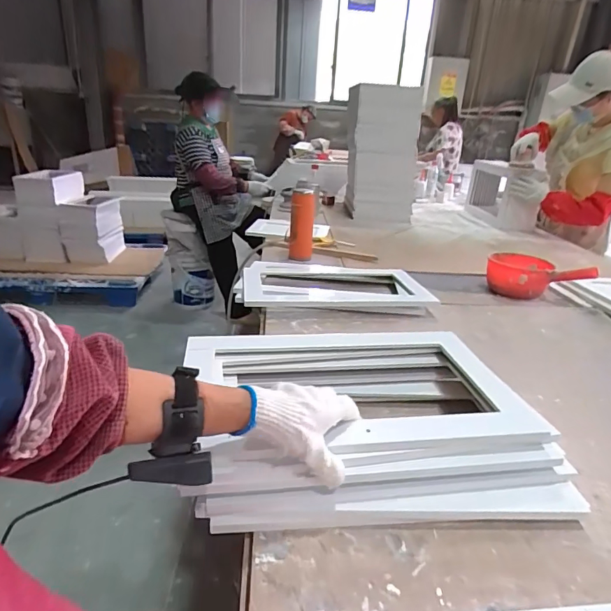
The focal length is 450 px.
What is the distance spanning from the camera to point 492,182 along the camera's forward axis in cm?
218.3

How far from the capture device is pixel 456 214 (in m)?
2.07

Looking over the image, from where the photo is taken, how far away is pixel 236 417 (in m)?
0.40

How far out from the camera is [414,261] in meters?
1.54

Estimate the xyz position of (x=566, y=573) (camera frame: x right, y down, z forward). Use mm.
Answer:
(257, 264, 440)

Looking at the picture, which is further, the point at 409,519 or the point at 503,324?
the point at 503,324

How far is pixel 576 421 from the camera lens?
2.250ft

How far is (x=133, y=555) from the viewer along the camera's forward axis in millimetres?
1157

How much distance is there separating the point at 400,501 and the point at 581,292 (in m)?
0.93

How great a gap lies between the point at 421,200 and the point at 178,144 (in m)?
1.34

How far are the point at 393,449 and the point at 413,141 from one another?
1525 mm

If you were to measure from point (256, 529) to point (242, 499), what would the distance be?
3.4 centimetres

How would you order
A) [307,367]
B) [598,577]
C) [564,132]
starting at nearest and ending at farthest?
[598,577]
[307,367]
[564,132]

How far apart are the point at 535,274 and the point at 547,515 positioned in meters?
0.77

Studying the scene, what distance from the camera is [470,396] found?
2.256 ft

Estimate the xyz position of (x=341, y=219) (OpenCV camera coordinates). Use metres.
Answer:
(0.147, -0.353, 1.832)

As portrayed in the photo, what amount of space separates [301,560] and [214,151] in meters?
2.20

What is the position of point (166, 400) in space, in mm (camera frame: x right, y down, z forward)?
(-118, 81, 378)

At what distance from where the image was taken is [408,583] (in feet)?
1.39

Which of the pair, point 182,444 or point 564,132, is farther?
point 564,132

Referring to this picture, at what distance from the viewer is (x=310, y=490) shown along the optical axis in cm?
47.2

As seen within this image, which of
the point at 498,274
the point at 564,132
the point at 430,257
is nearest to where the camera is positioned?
the point at 498,274

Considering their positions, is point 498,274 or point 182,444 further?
point 498,274
